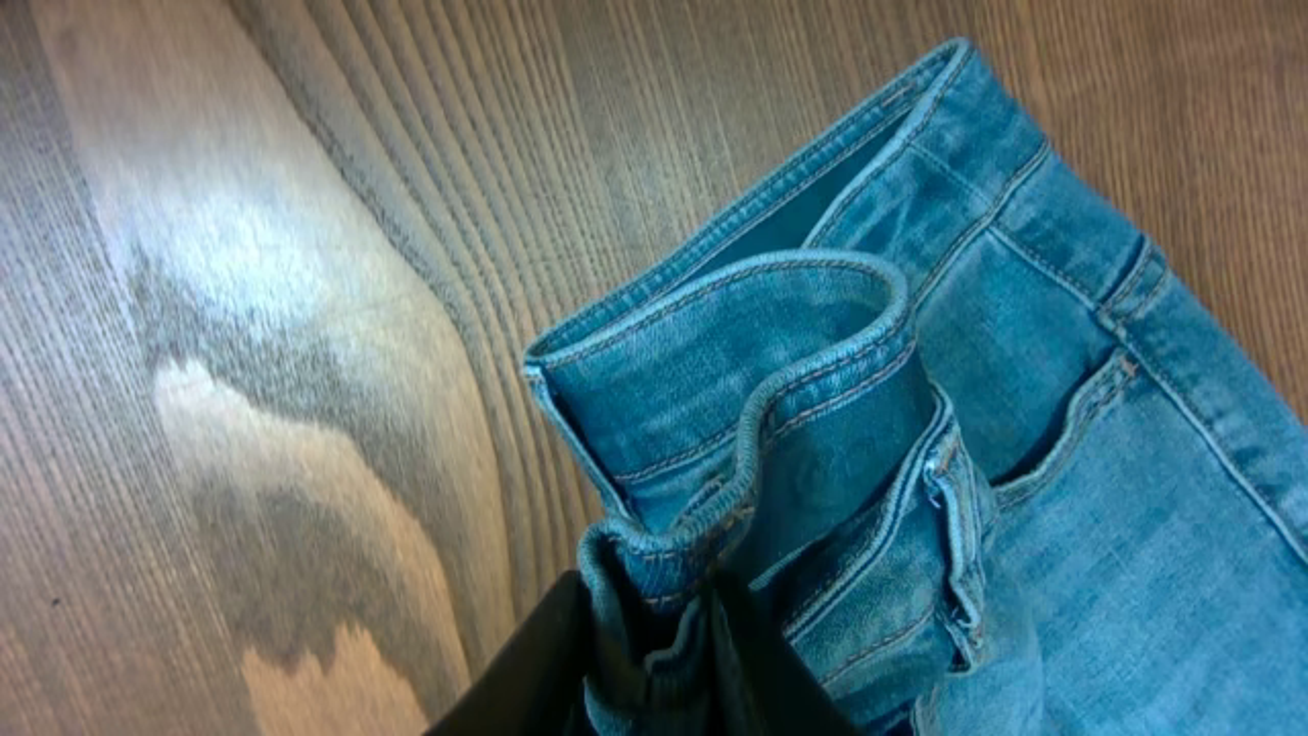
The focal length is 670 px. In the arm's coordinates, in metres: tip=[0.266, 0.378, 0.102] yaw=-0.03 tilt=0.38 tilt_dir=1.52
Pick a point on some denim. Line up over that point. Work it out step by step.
Denim: at (1055, 544)
Spot straight below the gripper: (648, 461)
Offset right in the picture ≈ 0.122 m
Offset up in the picture ≈ -0.024 m
Picture right, in the arm's axes = (cos(yaw), sin(yaw)) = (cos(-0.03), sin(-0.03)) = (1.000, -0.030)
Picture up, in the arm's axes = (-sin(yaw), cos(yaw)) = (0.030, 1.000)
Move = offset right × picture right + offset up × picture up = 0.122 × (1.000, -0.030) + (-0.024) × (0.030, 1.000) = (0.121, -0.028) m
Goal = tip + move = (0.266, 0.378) + (0.121, -0.028) = (0.387, 0.350) m
Length of the move = √(0.121² + (-0.028)²) = 0.124 m
Lined up already (within 0.02 m)? 0.124 ≥ 0.02, so no
